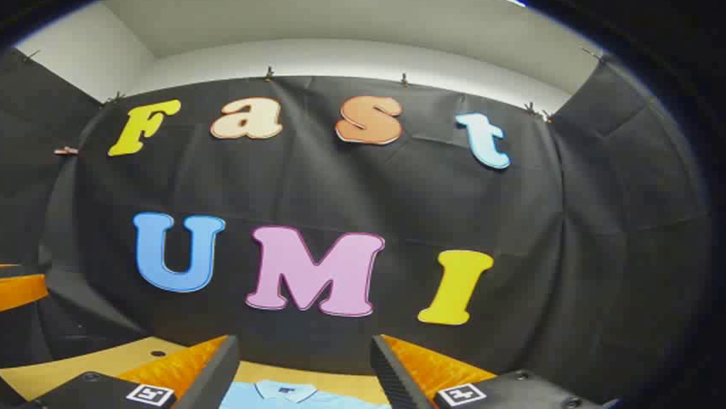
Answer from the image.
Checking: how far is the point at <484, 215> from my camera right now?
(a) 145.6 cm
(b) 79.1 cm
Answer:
b
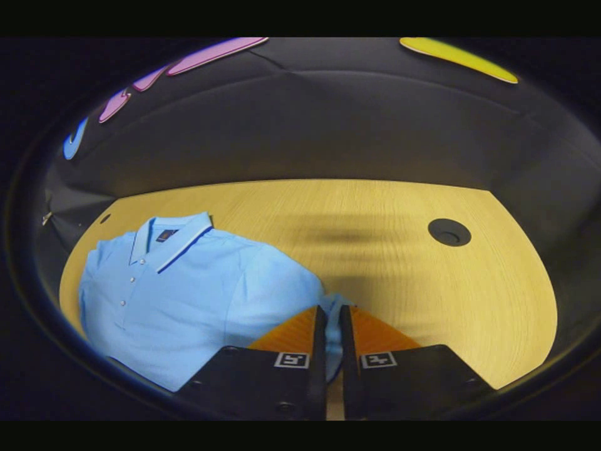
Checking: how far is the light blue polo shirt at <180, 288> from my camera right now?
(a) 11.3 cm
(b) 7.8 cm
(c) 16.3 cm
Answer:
c
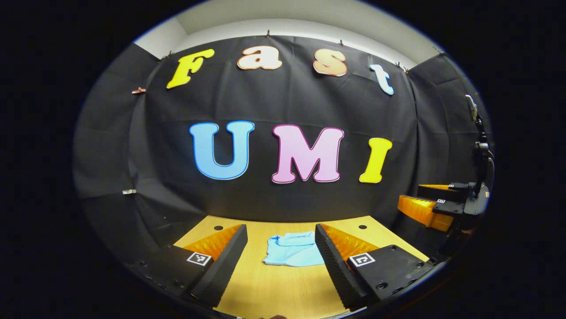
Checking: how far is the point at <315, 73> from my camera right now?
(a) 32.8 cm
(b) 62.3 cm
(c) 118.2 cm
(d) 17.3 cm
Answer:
b
